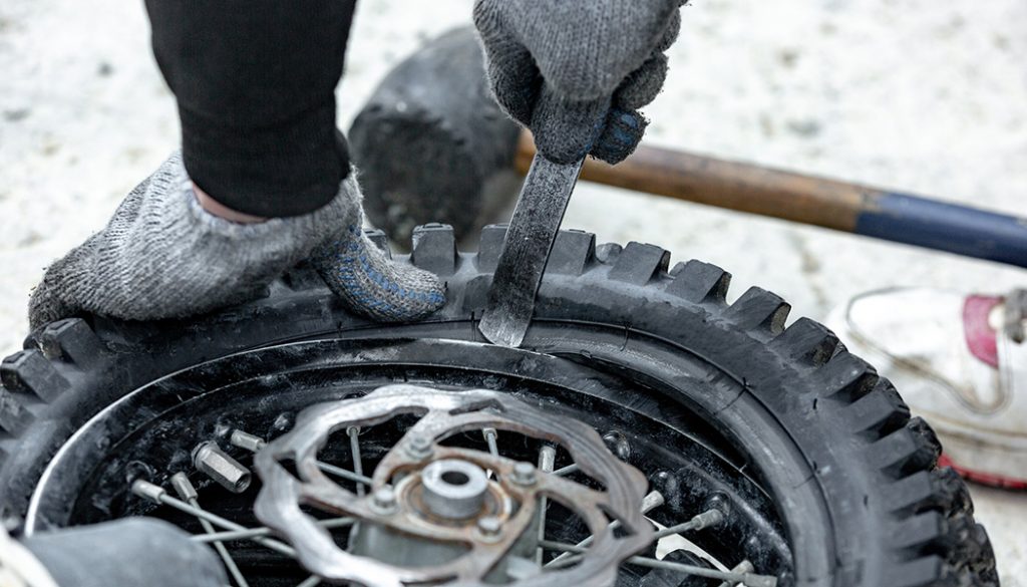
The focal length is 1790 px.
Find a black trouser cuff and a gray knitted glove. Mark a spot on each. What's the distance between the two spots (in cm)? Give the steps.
Black trouser cuff: at (267, 163), depth ≈ 94.3 cm
Gray knitted glove: at (220, 261), depth ≈ 99.0 cm
Difference in the image plane ≈ 6.0 cm
Depth difference = 99.0 − 94.3 = 4.7 cm
Distance = √(difference in the image plane² + depth difference²) = √(6.0² + 4.7²) = 7.6 cm
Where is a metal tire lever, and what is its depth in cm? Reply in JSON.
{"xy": [527, 251], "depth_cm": 106.5}
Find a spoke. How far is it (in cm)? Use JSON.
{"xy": [268, 531], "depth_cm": 92.3}
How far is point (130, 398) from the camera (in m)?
0.983
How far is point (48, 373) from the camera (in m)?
0.981
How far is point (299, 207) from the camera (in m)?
0.968
